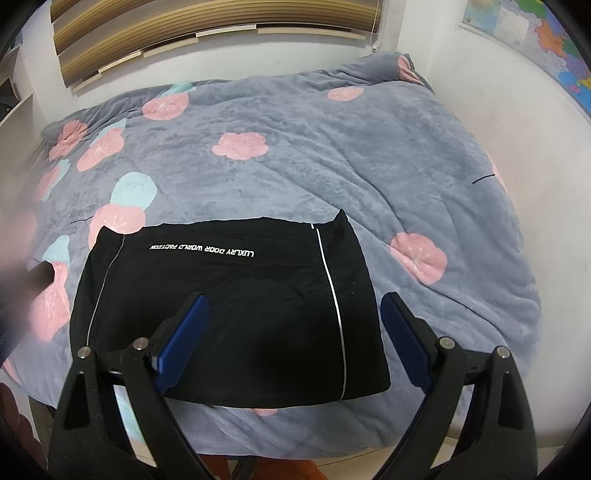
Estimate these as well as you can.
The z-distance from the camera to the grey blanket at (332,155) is 20.0 in.
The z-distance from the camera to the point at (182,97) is 24.6 in.
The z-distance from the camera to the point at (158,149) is 20.8 in.
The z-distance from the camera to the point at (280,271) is 13.1 in.
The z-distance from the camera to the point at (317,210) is 17.4 in.
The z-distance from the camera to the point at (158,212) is 17.3 in.
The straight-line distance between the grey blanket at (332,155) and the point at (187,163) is 14.2 in.
